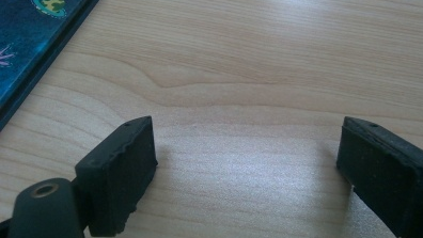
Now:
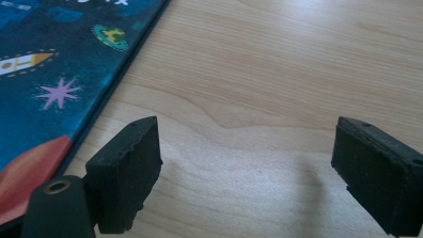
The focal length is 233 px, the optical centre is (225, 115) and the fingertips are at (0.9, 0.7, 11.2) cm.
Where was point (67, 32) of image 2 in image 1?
[5, 3]
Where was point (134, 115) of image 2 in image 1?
[73, 81]
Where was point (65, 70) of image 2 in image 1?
[1, 39]
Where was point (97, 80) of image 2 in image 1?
[32, 47]
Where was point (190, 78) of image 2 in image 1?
[133, 43]
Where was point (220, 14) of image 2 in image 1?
out of view
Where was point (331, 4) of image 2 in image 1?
out of view
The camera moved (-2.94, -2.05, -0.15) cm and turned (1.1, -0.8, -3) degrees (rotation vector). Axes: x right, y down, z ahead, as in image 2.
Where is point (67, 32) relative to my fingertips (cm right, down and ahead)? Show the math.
Match in image 1: (5, 3)
Lens distortion: small
Without the rotation = (5, 3) rotated by (-1.1, 0.8, 3) degrees = (19, -1)
Shift in x = 19 - 67 = -48 px
Pixels from centre = 19 - 225 = -206 px
Depth = (focal length * move right - pixels from centre * move ahead) / shift = (233 * (-2.94) - (-206) * (-0.15)) / (-48) = (-685.02 - 30.9) / (-48) = -715.92 / (-48) = 14.9 cm
Right of the camera = (x - centre x) * depth / focal length = (67 - 225) * 14.9 / 233 = -10.1 cm
Down from the camera = (y - centre y) * depth / focal length = (32 - 115) * 14.9 / 233 = -5.3 cm
Offset = (right, down, depth) - fingertips = (-10.1, -5.3, 14.9) - (0.9, 0.7, 11.2) = (-11.0, -6.0, 3.7) cm
Between the fingers? no
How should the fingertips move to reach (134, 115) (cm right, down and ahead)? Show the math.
Match in image 1: (73, 81)
Lens distortion: small
Without the rotation = (73, 81) rotated by (-1.1, 0.8, 3) degrees = (80, 78)
Shift in x = 80 - 134 = -54 px
Pixels from centre = 80 - 225 = -145 px
Depth = (focal length * move right - pixels from centre * move ahead) / shift = (233 * (-2.94) - (-145) * (-0.15)) / (-54) = (-685.02 - 21.75) / (-54) = -706.77 / (-54) = 13.1 cm
Right of the camera = (x - centre x) * depth / focal length = (134 - 225) * 13.1 / 233 = -5.1 cm
Down from the camera = (y - centre y) * depth / focal length = (115 - 115) * 13.1 / 233 = 0.0 cm
Offset = (right, down, depth) - fingertips = (-5.1, 0.0, 13.1) - (0.9, 0.7, 11.2) = (-6.0, -0.7, 1.9) cm
Between the fingers? no
